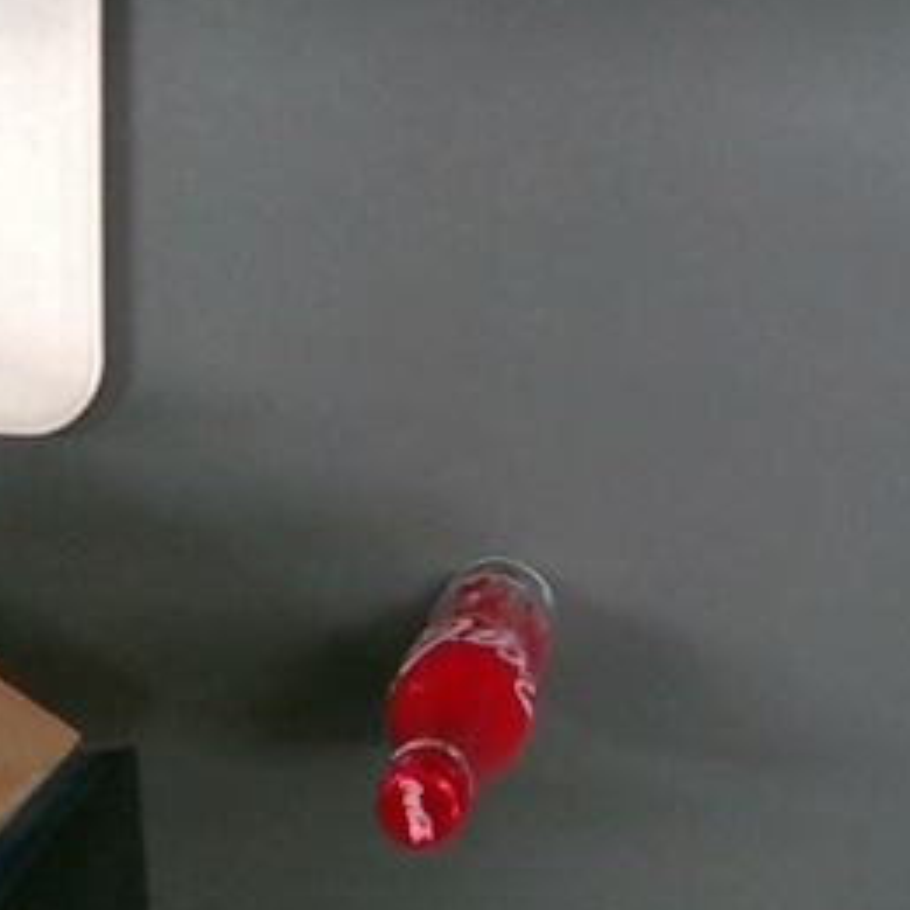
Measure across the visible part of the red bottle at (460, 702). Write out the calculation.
True span ~ 5.1 cm
Opposite edges: (394, 689), (531, 718)
Span in pixels = sqrt((531 - 394)**2 + (718 - 689)**2) = 140 px
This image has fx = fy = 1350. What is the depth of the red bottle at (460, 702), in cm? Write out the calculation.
Depth = focal length * true span / span in pixels = 1350 * 5.1 / 140 = 49.2 cm
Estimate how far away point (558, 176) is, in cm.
58.6
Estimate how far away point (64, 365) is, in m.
0.601
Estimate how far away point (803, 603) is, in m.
0.601
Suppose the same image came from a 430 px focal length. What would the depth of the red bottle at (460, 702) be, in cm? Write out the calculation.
Depth = focal length * true span / span in pixels = 430 * 5.1 / 140 = 15.7 cm
